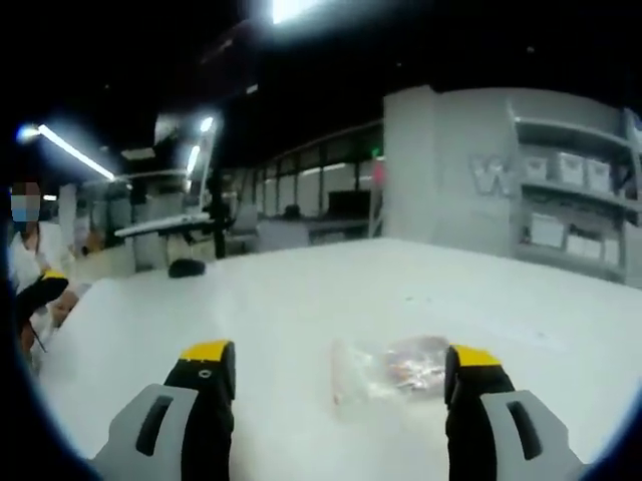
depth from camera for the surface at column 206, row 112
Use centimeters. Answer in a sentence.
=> The surface at column 206, row 112 is at a depth of 41.8 centimeters.
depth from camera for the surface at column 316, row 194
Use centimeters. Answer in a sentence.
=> The surface at column 316, row 194 is at a depth of 458.4 centimeters.
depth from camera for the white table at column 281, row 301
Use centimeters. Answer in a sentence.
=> The white table at column 281, row 301 is at a depth of 32.5 centimeters.
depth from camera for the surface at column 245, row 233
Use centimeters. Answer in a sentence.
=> The surface at column 245, row 233 is at a depth of 284.7 centimeters.
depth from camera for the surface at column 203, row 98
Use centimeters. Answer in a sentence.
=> The surface at column 203, row 98 is at a depth of 40.9 centimeters.
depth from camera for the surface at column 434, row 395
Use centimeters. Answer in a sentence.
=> The surface at column 434, row 395 is at a depth of 13.6 centimeters.
